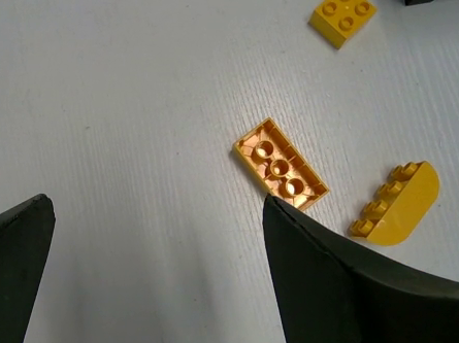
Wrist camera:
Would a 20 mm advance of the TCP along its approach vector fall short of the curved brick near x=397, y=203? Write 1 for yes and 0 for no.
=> 1
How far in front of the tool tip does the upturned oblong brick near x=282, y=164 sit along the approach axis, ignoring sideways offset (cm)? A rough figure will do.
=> The upturned oblong brick near x=282, y=164: 9 cm.
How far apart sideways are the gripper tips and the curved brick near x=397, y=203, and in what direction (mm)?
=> Close to 146 mm right.
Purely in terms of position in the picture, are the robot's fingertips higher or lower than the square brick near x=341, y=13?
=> In the picture, the robot's fingertips appear lower than the square brick near x=341, y=13.
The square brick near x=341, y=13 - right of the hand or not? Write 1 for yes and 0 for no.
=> 1
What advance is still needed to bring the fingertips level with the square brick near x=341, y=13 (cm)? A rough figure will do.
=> Roughly 18 cm ahead of the tips.
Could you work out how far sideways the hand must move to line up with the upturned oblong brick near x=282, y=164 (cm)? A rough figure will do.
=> 8 cm right.
